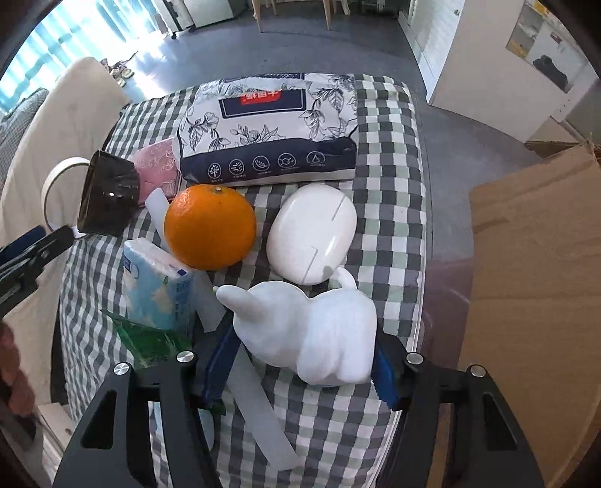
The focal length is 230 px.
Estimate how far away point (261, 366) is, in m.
0.135
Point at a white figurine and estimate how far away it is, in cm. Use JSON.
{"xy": [311, 333], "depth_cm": 8.9}
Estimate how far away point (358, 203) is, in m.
0.148
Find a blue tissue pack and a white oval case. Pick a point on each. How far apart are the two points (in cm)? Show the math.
Blue tissue pack: at (157, 282), depth: about 10.8 cm
White oval case: at (313, 233), depth: about 13.0 cm
Gap in the image plane: about 8.9 cm
Depth gap = 13.0 - 10.8 = 2.2 cm
Total distance = sqrt(gap in the image plane^2 + depth gap^2) = sqrt(8.9^2 + 2.2^2) = 9.2 cm
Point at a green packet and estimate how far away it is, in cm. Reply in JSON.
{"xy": [150, 338], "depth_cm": 10.8}
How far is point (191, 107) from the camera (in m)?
0.120
